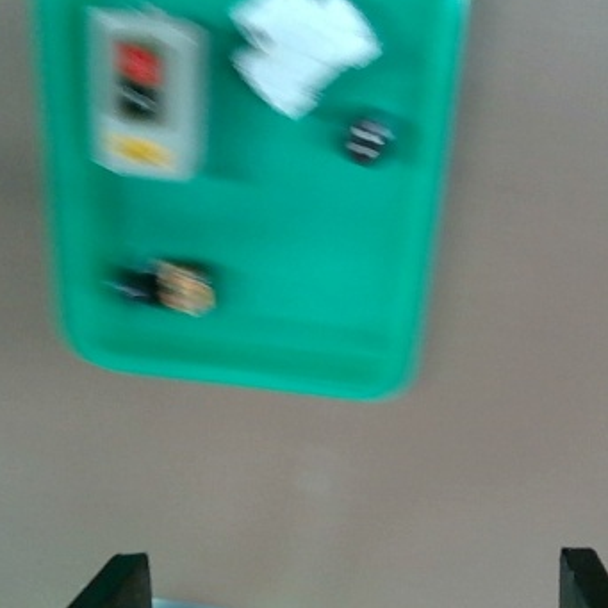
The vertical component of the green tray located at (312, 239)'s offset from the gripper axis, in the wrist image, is 8 cm up.
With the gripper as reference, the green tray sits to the left.
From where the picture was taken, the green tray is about 52 cm away.
